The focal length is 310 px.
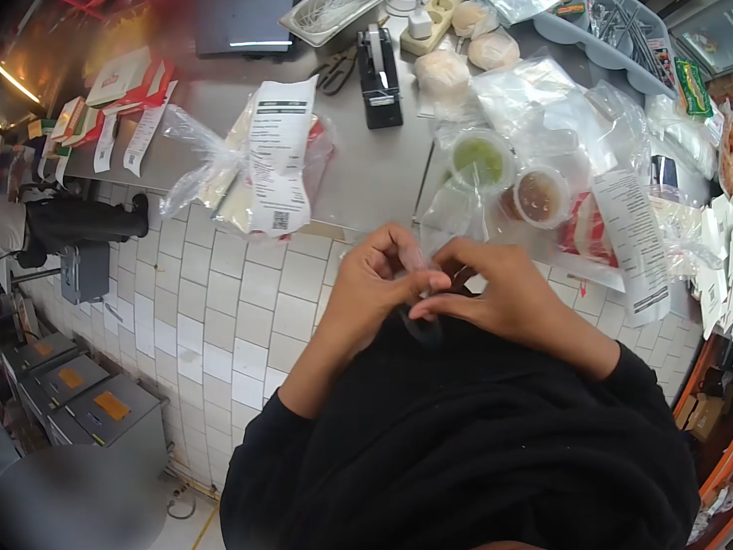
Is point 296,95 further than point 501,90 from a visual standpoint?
No

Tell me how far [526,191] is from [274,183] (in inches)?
13.04

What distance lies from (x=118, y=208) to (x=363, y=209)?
6.512 ft

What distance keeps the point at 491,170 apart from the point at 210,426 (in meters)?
2.094

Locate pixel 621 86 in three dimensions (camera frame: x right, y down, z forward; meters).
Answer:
(0.550, -0.430, 0.395)

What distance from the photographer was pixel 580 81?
406mm

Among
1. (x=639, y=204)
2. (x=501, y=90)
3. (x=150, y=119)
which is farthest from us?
(x=150, y=119)

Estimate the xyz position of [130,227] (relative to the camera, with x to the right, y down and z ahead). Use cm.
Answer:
(-152.2, -30.1, 149.5)

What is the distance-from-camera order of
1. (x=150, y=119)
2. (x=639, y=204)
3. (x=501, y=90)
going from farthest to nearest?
(x=150, y=119), (x=501, y=90), (x=639, y=204)

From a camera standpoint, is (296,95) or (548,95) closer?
(296,95)

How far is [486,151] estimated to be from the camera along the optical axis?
1.179 feet

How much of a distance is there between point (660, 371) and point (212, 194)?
8.301ft

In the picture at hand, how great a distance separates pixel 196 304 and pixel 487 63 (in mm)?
1682

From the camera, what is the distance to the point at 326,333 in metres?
0.269

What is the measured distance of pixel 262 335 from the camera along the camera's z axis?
4.859 feet

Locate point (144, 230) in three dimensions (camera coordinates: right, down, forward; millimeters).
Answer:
(-1366, -270, 1483)

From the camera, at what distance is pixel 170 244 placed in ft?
4.847

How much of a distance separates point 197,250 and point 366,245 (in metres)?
1.506

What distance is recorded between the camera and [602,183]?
1.060 feet

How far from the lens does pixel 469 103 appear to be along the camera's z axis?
43.4cm

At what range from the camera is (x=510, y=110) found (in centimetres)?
41.7

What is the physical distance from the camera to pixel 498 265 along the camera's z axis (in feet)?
0.708
